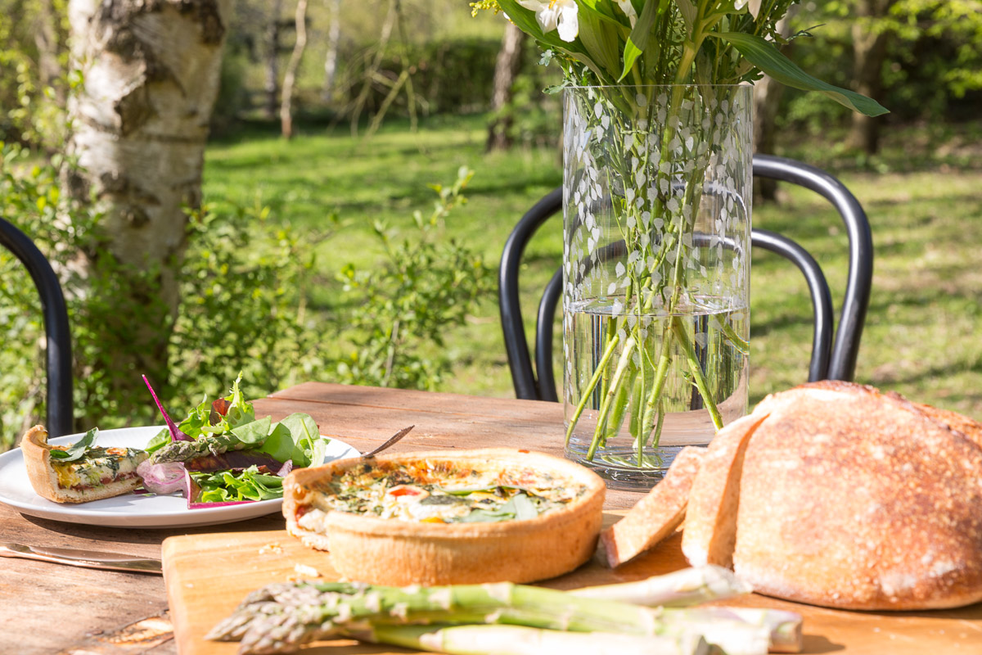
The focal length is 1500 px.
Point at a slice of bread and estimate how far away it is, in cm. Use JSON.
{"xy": [717, 496], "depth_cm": 91.1}
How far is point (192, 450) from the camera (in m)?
1.07
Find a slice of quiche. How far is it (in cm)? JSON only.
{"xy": [78, 467], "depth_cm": 105.2}
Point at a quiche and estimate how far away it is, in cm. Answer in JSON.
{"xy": [448, 516], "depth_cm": 92.6}
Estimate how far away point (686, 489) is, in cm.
93.4
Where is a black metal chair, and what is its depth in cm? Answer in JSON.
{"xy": [825, 335], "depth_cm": 156.7}
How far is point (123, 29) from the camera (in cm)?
201.8
